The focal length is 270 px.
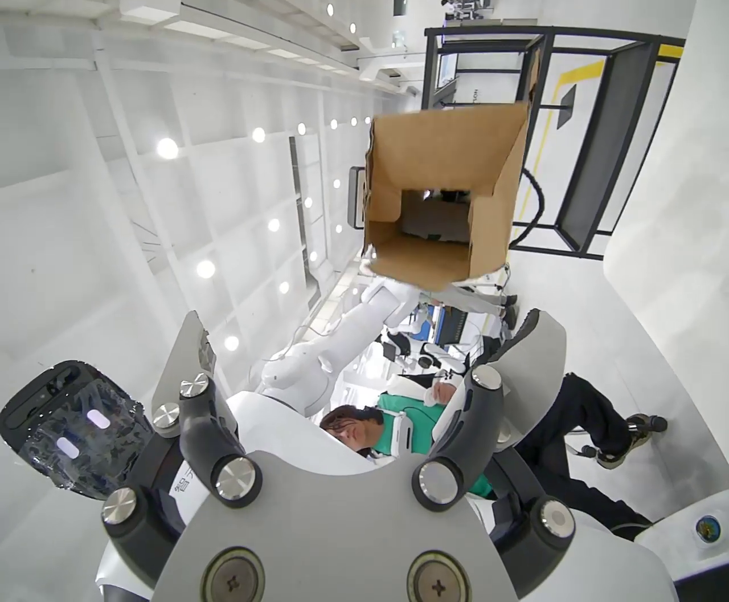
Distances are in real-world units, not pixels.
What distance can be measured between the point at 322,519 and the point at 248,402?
0.397 metres

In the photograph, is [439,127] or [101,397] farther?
[101,397]

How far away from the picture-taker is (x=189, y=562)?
0.156 ft

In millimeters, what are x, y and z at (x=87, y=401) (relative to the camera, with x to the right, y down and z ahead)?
(-387, 156, 423)

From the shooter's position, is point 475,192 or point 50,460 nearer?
point 475,192

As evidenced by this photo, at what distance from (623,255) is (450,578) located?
0.570 metres

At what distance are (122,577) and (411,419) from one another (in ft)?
3.187

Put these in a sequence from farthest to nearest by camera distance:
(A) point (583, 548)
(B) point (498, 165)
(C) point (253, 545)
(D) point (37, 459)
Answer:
(D) point (37, 459) → (A) point (583, 548) → (B) point (498, 165) → (C) point (253, 545)

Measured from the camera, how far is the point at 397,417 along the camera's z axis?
107.9cm

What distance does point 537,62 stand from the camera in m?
0.827

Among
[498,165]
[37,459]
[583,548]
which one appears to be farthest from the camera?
[37,459]

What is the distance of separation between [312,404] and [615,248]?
0.609 metres

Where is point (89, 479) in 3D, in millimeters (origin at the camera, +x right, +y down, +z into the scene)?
(-354, 257, 385)

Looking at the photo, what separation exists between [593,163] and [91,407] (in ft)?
5.608

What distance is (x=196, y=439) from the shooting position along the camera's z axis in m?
0.065

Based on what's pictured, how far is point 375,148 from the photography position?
0.166 meters

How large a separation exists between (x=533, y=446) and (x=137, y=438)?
3.973ft

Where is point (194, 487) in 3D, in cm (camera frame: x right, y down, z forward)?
(-15.4, 20.2, 29.7)

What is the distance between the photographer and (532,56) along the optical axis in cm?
89.2

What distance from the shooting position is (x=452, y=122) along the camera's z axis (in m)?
0.143

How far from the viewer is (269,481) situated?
0.061 m

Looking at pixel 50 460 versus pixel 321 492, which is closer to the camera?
pixel 321 492

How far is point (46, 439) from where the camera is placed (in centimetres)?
37.5
